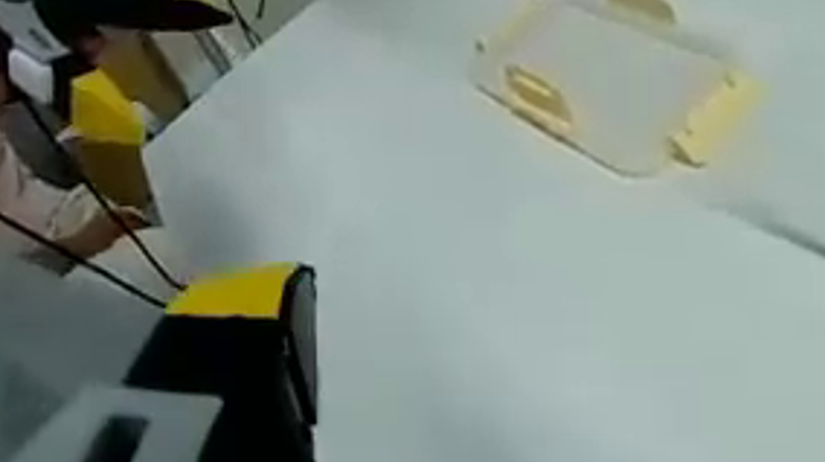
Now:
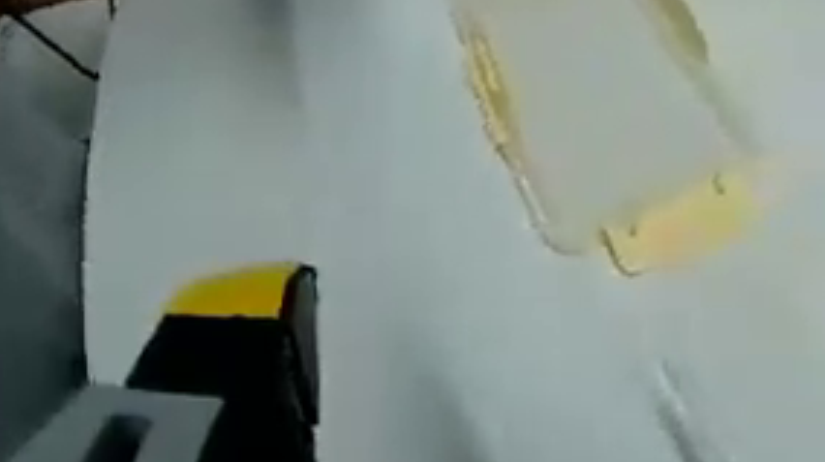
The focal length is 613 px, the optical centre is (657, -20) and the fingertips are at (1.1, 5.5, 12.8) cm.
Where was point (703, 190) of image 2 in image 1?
[721, 88]
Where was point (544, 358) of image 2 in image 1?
[671, 243]
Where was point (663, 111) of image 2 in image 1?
[664, 62]
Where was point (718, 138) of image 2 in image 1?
[709, 61]
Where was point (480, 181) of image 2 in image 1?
[556, 165]
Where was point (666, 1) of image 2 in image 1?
out of view
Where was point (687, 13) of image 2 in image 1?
out of view
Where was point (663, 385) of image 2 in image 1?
[760, 216]
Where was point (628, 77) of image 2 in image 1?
[627, 55]
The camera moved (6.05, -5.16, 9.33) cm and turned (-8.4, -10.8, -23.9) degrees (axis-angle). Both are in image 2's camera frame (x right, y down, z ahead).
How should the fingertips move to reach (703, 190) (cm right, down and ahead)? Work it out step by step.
Match in image 1: (721, 88)
Lens distortion: small
Corrected for the turn = (721, 88) rotated by (8.4, 10.8, 23.9) degrees = (804, 42)
Shift in y = 42 - 190 = -148 px
Pixels from centre = 42 - (-20) = 62 px
Depth = (focal length * move down - pixels from centre * move ahead) / shift = (613 * (-5.16) - 62 * 9.33) / (-148) = (-3163.08 - 578.46) / (-148) = -3741.54 / (-148) = 25.3 cm
Right of the camera ≈ 2.0 cm
Down from the camera ≈ 9.0 cm
Offset = (right, down, depth) - fingertips = (2.0, 9.0, 25.3) - (1.1, 5.5, 12.8) = (0.9, 3.5, 12.5) cm
Between the fingers? no
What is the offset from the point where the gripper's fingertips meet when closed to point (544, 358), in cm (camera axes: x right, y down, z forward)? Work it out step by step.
Match in image 1: (671, 243)
Lens distortion: too large to triangulate
Depth ≈ 19.6 cm
Right of the camera ≈ -4.2 cm
Down from the camera ≈ 14.2 cm
Offset = (right, down, depth) - fingertips = (-4.2, 14.2, 19.6) - (1.1, 5.5, 12.8) = (-5.3, 8.7, 6.8) cm
Between the fingers? no
